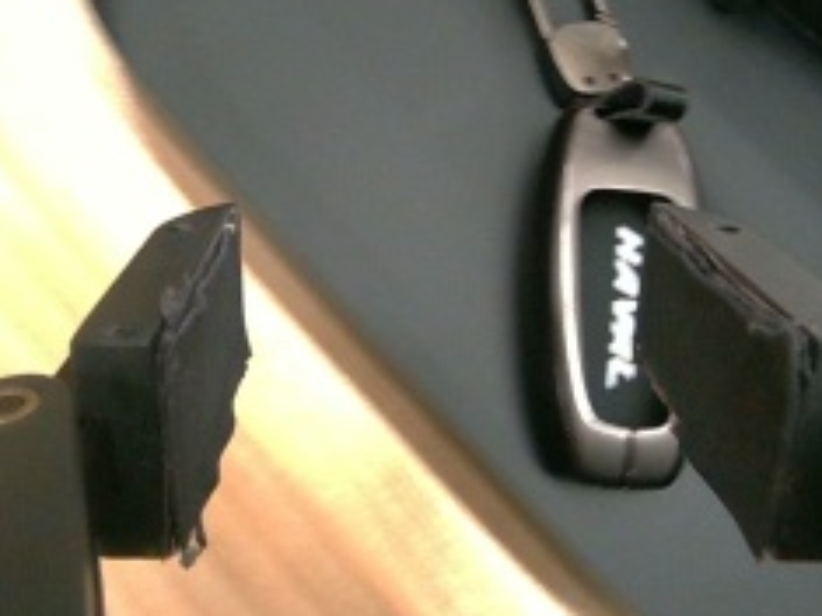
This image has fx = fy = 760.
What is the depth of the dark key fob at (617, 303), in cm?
17.2
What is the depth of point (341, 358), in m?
0.18
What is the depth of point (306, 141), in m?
0.20
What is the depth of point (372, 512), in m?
0.17
